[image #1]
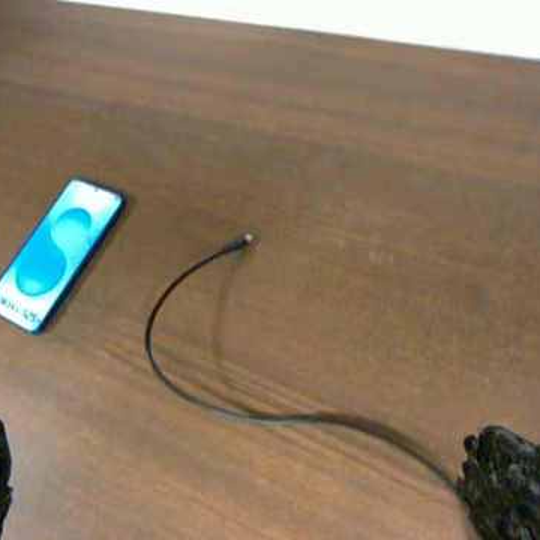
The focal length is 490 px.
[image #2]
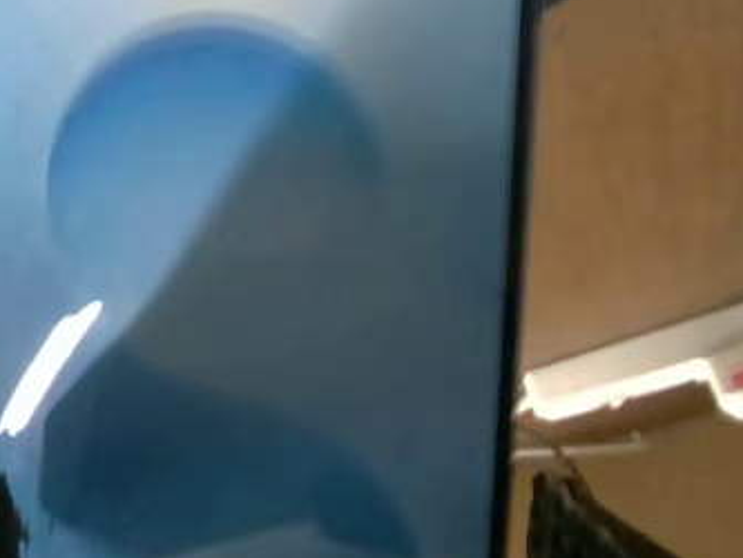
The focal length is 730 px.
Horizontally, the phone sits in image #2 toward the left.
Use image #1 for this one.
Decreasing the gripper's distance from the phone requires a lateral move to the left.
